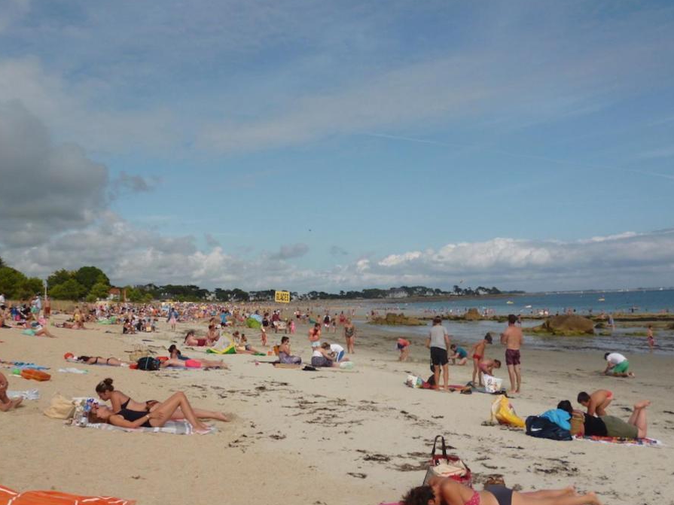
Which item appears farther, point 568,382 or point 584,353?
point 584,353

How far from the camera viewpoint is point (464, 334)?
141 feet

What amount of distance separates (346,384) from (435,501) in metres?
8.67

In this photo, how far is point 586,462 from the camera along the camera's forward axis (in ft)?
25.5

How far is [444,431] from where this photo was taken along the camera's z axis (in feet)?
30.7

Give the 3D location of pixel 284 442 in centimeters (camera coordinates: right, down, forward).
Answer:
(-79, 286, 857)

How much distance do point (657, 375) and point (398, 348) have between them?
40.2 ft

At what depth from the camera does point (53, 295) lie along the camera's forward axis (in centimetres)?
7735

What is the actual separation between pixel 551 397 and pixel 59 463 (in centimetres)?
1102

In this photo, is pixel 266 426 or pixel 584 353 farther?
pixel 584 353

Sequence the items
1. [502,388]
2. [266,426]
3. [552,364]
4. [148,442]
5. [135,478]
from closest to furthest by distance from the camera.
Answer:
[135,478] < [148,442] < [266,426] < [502,388] < [552,364]

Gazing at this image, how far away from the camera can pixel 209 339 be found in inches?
888

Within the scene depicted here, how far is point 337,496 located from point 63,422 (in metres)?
4.67

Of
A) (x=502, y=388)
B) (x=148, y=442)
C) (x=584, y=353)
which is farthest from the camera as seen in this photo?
(x=584, y=353)

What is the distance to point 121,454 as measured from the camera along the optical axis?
7.32 meters

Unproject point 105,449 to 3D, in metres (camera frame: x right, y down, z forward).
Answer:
(-3.01, 2.58, 7.45)

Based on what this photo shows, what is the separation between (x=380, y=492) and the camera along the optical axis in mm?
6574

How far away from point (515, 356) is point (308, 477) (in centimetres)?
805

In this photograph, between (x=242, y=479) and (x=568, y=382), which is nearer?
(x=242, y=479)

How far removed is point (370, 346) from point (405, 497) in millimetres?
24781

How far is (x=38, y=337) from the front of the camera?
2111 centimetres

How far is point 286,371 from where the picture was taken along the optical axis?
16.5m

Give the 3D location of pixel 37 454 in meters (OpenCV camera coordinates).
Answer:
(-3.59, 2.43, 6.84)
